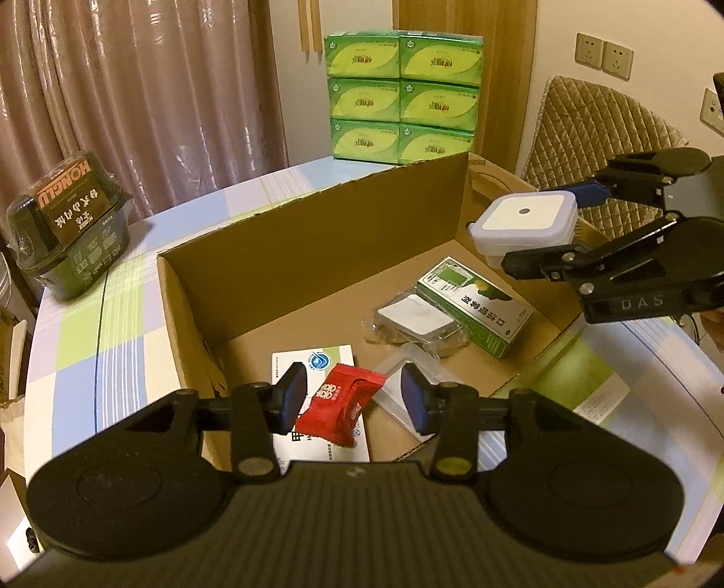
From where this photo was taken, how far away is the white medicine carton at x=316, y=362?
About 284 mm.
Give me the depth of the table at x=104, y=334.
About 332 mm.
From this vantage point, how far off is the green-and-white carton at x=475, y=308?
About 308 mm.
Which one's nearer, the red sachet at x=340, y=409 or the cardboard box at x=316, y=235?
The red sachet.
In this picture, how far from the camera is the spot at x=307, y=575?
About 35 mm.
So how far away from us is the spot at x=524, y=189 in this picture?
About 295 mm.
Distance from camera: which is greater, the spot at x=168, y=225 or the spot at x=292, y=274?
The spot at x=168, y=225.
